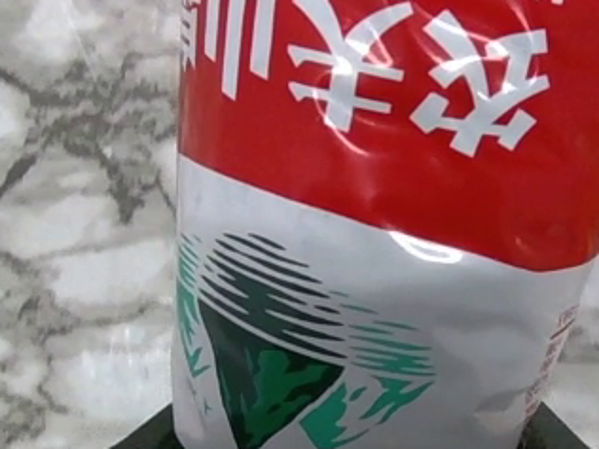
Give the depth of the red-label bottle seen at <399, 114> relative to the camera.
A. 7.9 centimeters B. 4.8 centimeters C. 1.7 centimeters D. 2.9 centimeters
-> A. 7.9 centimeters
Tell me the distance from the viewpoint to the spot at pixel <296, 379>.
A. 9.1 centimeters B. 4.6 centimeters
-> A. 9.1 centimeters
Camera distance of the spot at pixel <355, 448>?
A. 17.1 centimeters B. 9.2 centimeters
-> B. 9.2 centimeters
Q: distance between the spot at pixel <213, 254> and the spot at pixel <596, 158>?
A. 4.3 centimeters B. 2.6 centimeters
-> A. 4.3 centimeters
Is the spot at pixel <300, 427> in front of the spot at pixel <167, 313>, as seen from the camera?
A. Yes B. No
-> A. Yes
